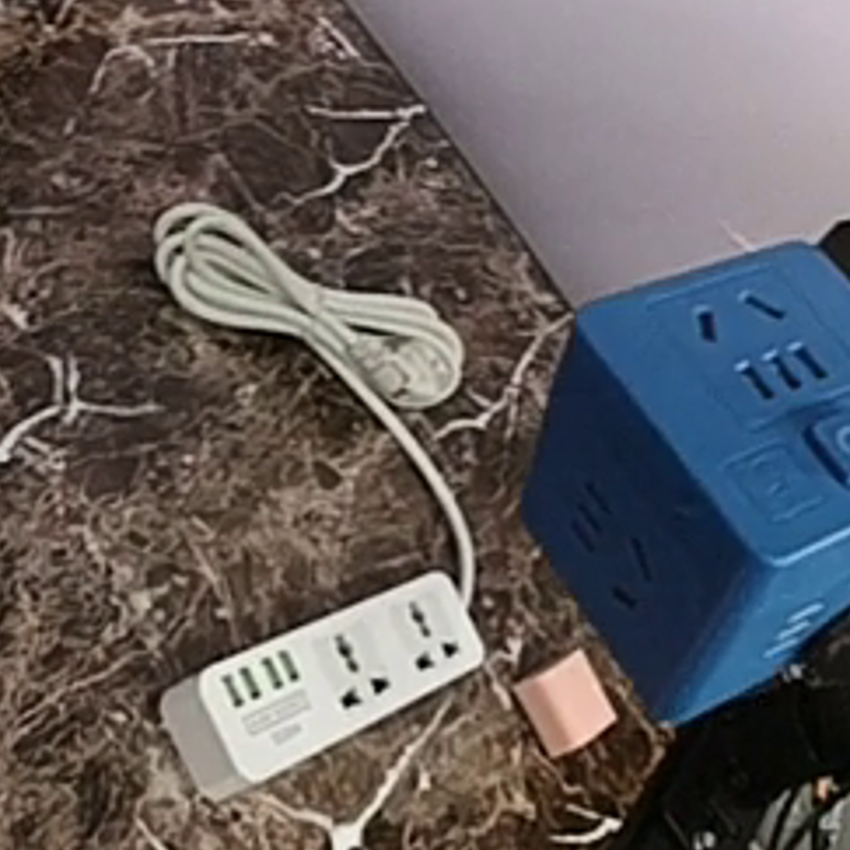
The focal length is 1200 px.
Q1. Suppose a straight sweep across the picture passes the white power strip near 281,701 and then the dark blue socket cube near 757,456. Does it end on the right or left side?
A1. right

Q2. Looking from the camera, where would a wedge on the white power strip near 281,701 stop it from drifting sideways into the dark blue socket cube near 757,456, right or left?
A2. right

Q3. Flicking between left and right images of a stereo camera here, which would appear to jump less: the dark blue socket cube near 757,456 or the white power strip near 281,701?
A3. the white power strip

